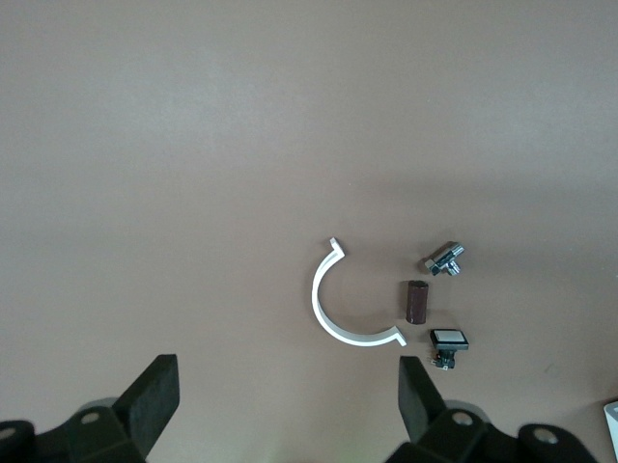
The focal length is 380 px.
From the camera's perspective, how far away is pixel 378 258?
0.565m

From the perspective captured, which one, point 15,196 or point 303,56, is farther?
point 15,196

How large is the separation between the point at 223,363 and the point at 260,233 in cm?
23.1

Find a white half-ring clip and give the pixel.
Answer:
[331,326]

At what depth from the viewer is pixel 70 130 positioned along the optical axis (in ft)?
1.754

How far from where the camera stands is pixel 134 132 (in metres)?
0.532

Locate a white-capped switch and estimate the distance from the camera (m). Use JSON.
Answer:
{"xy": [448, 341], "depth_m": 0.563}

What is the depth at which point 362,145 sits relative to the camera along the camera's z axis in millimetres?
527

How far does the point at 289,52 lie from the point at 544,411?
0.695 metres

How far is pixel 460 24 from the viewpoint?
1.594ft

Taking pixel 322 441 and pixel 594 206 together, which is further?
pixel 322 441

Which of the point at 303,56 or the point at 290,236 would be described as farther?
the point at 290,236

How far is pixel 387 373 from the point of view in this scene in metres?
0.612

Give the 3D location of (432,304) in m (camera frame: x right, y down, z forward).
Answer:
(0.187, 0.107, 0.581)

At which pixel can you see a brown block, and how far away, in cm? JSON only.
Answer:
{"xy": [417, 301], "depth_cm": 55.4}

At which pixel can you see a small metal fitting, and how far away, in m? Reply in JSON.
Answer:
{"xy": [444, 260], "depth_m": 0.542}

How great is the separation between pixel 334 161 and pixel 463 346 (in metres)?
0.337

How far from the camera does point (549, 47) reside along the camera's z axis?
489mm

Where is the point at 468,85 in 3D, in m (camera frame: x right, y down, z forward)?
(0.212, -0.204, 0.503)

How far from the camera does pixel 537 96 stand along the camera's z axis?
1.654 feet

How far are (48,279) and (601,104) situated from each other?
0.853 metres
